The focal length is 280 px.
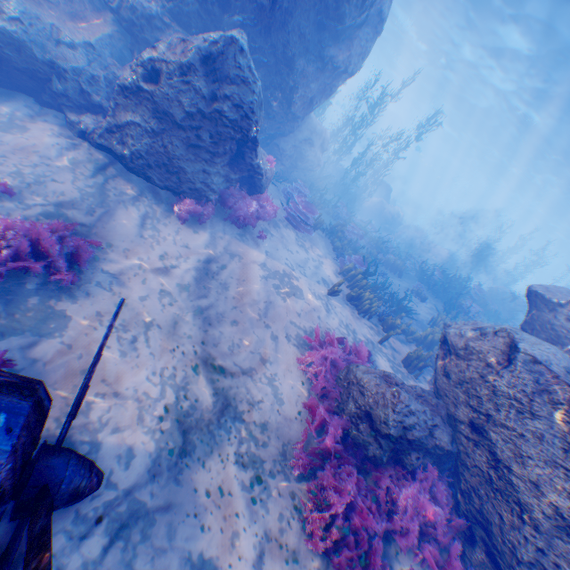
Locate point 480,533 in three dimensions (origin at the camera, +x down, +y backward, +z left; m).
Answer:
(3.95, -4.54, -3.11)

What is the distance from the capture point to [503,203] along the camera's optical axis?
183ft

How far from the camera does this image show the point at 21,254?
4391 millimetres

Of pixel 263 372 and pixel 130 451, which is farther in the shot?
pixel 263 372

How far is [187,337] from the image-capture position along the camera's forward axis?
5.38 m

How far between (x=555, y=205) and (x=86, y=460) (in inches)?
1861

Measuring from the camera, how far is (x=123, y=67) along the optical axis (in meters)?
7.57

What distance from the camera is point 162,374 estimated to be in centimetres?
463

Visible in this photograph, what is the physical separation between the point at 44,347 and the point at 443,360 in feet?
22.9

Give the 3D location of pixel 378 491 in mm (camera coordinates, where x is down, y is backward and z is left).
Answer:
(3383, -4676, -1542)

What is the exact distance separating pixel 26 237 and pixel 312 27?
8.96 m

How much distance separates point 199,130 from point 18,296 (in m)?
4.60

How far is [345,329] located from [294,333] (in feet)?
6.91

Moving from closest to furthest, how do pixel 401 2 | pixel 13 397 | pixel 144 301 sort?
pixel 13 397 → pixel 144 301 → pixel 401 2

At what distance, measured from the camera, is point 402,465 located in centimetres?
528

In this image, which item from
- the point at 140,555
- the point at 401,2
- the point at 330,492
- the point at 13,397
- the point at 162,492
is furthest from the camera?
the point at 401,2

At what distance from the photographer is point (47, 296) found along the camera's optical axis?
14.5 feet

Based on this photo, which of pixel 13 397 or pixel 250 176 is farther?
pixel 250 176

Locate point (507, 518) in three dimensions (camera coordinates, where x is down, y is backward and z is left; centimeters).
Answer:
(335, -408, -318)

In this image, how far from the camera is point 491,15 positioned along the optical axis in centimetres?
1636

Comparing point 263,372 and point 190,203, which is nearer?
point 263,372

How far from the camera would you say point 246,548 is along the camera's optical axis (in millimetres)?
3658

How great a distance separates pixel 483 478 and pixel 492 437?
66 cm
